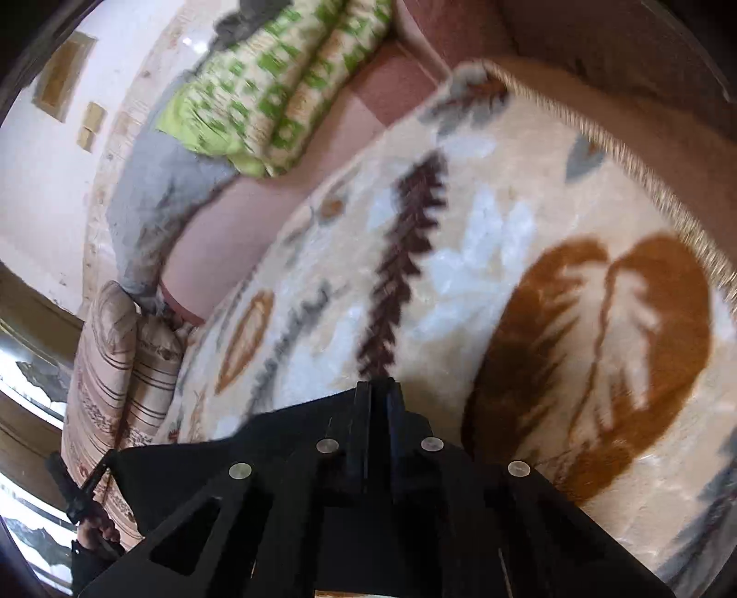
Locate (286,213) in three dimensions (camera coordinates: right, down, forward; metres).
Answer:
(-0.150, -0.174, 0.439)

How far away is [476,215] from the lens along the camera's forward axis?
0.168m

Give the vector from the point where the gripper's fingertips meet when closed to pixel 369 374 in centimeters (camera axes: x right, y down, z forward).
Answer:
(-0.5, -0.1, 4.1)

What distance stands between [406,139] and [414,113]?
2.65 inches

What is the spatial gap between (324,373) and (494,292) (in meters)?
0.117

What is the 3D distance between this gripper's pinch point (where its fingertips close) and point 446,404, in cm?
3.5

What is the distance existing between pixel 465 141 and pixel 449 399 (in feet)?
0.700

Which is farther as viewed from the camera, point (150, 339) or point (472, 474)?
point (150, 339)

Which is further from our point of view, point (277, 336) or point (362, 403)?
point (277, 336)

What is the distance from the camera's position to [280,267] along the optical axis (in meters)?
0.358

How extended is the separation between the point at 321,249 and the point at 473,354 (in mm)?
204

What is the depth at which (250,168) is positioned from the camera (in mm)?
346

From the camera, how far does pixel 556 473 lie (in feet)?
0.272

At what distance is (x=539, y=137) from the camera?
153 millimetres

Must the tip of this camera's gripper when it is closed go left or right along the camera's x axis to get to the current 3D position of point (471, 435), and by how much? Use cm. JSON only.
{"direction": "right", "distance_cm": 4.3}

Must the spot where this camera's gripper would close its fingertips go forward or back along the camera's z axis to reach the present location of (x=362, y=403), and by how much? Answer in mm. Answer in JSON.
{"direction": "back", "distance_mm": 22}

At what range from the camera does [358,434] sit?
87 millimetres

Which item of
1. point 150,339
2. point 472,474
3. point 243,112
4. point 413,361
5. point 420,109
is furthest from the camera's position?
point 150,339

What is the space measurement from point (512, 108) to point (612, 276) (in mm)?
195

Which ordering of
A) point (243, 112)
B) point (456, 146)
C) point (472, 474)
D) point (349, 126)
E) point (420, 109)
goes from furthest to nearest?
point (349, 126)
point (420, 109)
point (243, 112)
point (456, 146)
point (472, 474)

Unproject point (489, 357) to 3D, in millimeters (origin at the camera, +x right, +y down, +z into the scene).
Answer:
(55, 20, 128)

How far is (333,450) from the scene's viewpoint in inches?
3.07

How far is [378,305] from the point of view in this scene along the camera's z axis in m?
0.190

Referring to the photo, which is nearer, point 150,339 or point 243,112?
point 243,112

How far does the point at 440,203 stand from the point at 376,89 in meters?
0.262

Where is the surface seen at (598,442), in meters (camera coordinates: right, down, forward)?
(0.086, 0.049, 0.076)

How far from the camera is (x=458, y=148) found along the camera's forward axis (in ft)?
0.683
